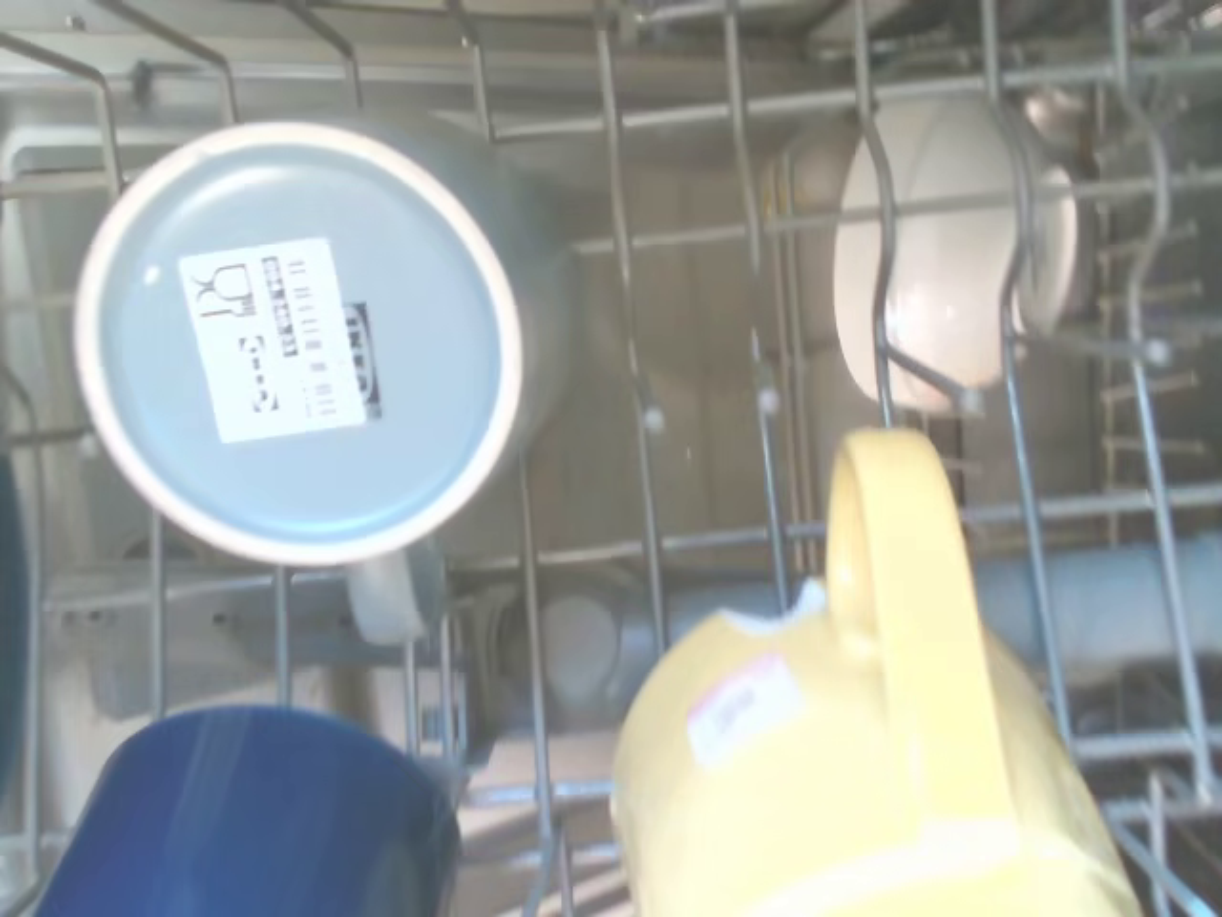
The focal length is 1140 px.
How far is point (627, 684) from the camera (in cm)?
29.2
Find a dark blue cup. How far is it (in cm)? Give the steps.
Location: (239, 812)
Edge pixels: (84, 810), (453, 810)
Apparent size = 453 - 84 = 369 px
Physical size ≈ 7.7 cm
Distance = focal length * physical size / apparent size = 1140 * 7.7 / 369 = 23.8 cm
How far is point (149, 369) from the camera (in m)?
0.199
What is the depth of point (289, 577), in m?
0.296
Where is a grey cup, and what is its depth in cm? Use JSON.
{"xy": [308, 344], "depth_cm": 19.9}
